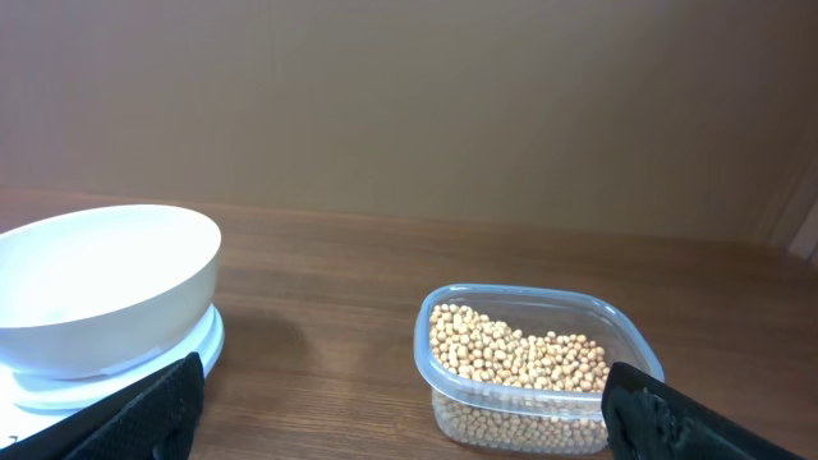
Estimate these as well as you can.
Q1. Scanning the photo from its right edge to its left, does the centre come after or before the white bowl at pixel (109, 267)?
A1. Before

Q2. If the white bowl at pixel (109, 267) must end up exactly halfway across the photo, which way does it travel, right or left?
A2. Right

